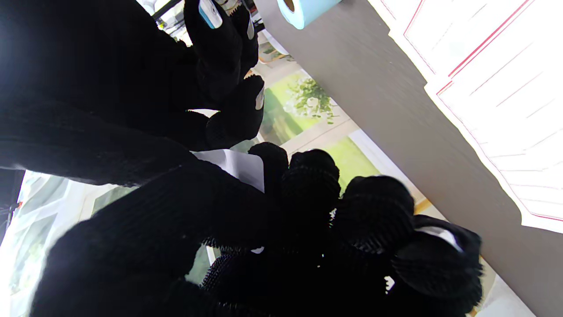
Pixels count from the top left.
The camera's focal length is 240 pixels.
(1) What depth does the camera see the documents near (505, 88) at, in mm?
Solution: 144 mm
(2) What depth does the camera see the surface at (393, 104) at, in mm?
Solution: 363 mm
(3) What depth does the camera see the surface at (72, 45) at, in mm?
Solution: 92 mm
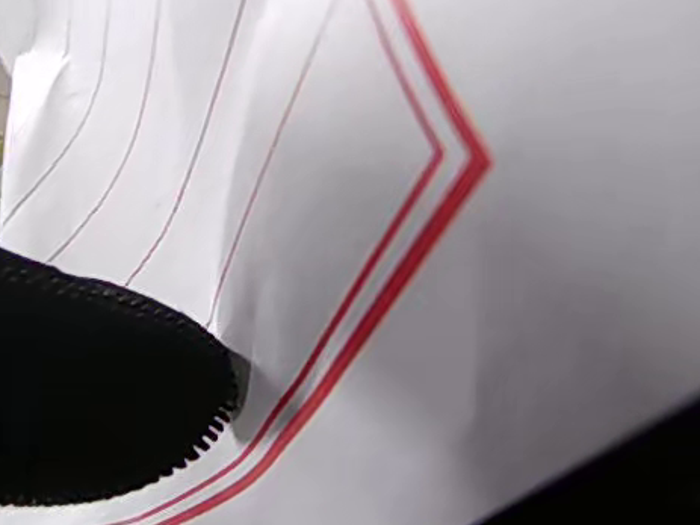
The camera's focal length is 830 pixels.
(4) What depth does the camera see the surface at (41, 383) at, in mm?
Solution: 72 mm
(5) What depth does the camera see the surface at (554, 167) at, in mm?
Solution: 87 mm
(6) What depth does the camera see the surface at (442, 200) at, in mm?
Solution: 94 mm
